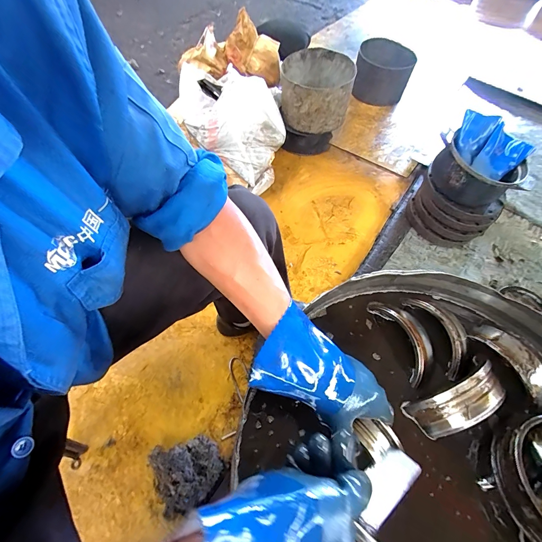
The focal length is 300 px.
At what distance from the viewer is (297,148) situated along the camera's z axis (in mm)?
1324

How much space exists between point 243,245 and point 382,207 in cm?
96.8

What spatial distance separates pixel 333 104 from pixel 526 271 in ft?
2.922

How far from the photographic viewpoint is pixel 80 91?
220 mm

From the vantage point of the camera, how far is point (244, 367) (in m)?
0.820

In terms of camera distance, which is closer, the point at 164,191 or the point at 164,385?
the point at 164,191

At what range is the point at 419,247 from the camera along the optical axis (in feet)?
3.383

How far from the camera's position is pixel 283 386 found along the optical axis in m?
0.331

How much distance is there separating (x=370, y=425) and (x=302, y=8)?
2.313 meters

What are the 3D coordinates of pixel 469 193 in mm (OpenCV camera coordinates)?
(589, -228, 874)

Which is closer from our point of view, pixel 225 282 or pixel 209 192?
pixel 209 192

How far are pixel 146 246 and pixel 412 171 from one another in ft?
4.009

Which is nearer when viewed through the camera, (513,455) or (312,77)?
(513,455)

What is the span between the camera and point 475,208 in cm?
90.5

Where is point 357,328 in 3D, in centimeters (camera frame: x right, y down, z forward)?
(15.3, 10.3, 52.5)

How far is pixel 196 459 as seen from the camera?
2.259 ft

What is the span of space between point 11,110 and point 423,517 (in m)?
0.600

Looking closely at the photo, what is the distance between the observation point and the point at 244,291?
350mm

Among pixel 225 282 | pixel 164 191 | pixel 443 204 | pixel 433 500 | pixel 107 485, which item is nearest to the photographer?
pixel 164 191

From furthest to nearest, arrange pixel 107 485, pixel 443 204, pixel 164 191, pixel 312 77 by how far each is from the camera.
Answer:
1. pixel 312 77
2. pixel 443 204
3. pixel 107 485
4. pixel 164 191

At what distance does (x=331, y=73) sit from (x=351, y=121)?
309mm

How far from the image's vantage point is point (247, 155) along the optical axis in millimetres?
1109

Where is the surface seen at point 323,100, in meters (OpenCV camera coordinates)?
(0.186, -0.607, 1.053)
